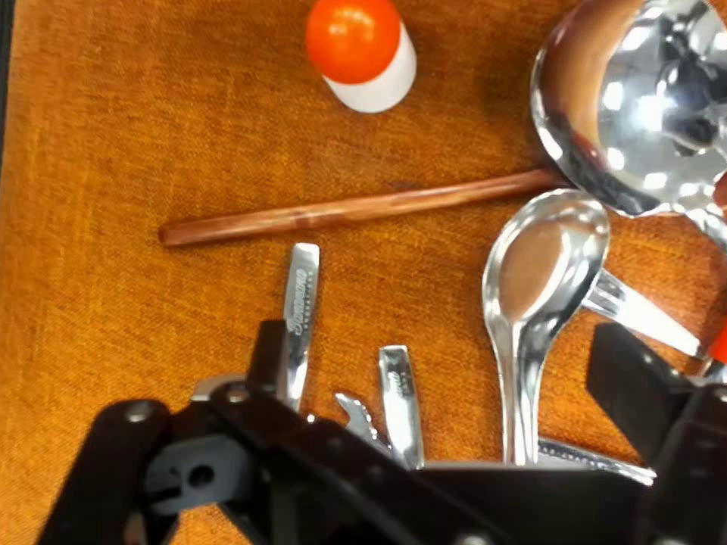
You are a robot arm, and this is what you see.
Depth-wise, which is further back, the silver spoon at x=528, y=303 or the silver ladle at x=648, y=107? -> the silver spoon
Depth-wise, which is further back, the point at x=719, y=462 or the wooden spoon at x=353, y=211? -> the wooden spoon at x=353, y=211
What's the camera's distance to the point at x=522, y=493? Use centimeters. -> 9.1 cm
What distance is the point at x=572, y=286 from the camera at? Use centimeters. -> 18.7 cm
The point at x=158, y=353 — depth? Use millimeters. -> 247 mm
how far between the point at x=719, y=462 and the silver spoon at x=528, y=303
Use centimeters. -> 10.0 cm
